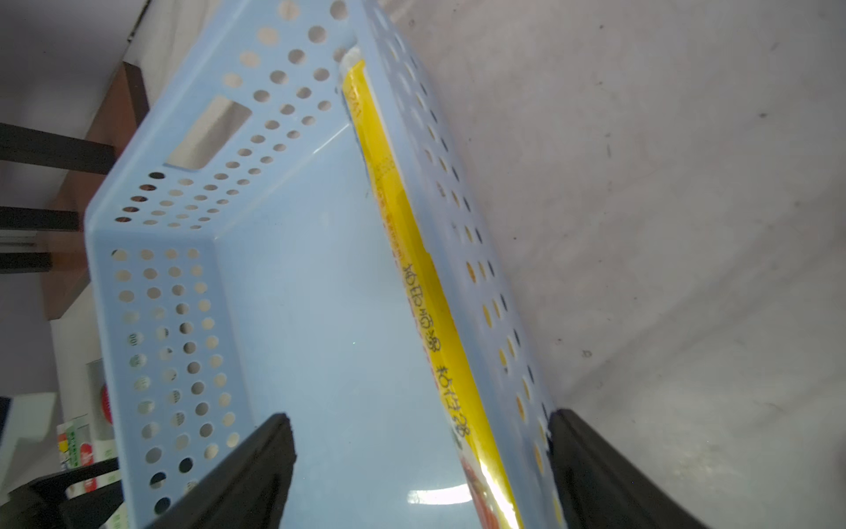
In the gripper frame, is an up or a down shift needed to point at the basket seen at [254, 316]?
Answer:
Down
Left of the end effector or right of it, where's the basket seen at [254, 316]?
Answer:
Left
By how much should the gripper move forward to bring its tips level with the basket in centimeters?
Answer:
About 13.8cm
